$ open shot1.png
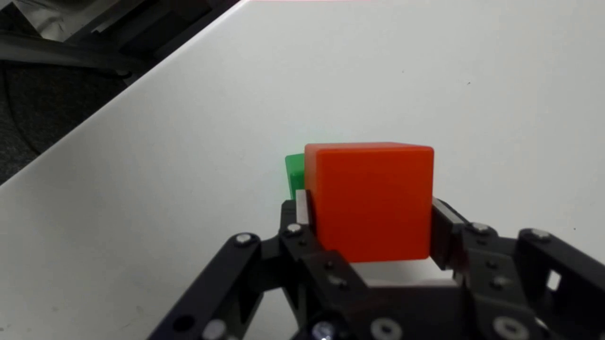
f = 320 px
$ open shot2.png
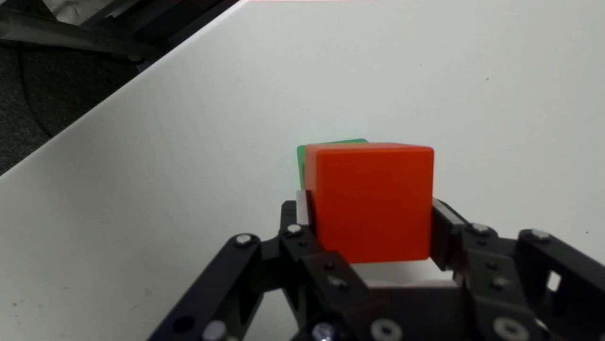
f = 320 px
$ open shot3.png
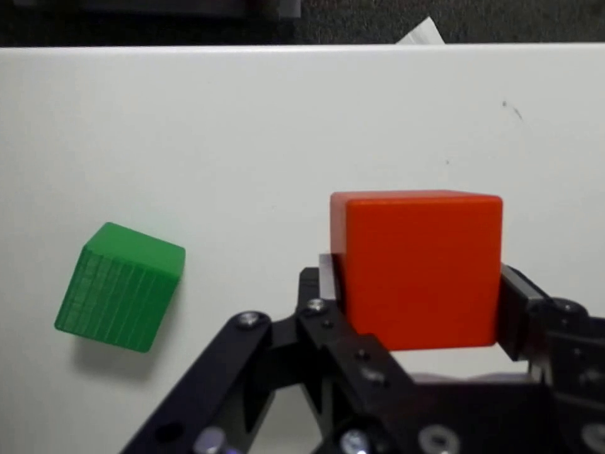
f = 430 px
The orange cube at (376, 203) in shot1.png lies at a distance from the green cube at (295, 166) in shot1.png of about 7.1 centimetres.
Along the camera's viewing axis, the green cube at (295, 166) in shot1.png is 20.2 centimetres out.
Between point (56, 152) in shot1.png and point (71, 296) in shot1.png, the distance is 11.2 centimetres.
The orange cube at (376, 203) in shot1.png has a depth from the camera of 14.3 centimetres.
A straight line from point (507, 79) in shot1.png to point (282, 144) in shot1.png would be 16.6 centimetres long.
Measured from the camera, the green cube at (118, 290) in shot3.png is 22.6 centimetres away.
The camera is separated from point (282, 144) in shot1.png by 22.8 centimetres.
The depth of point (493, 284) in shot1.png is 8.6 centimetres.
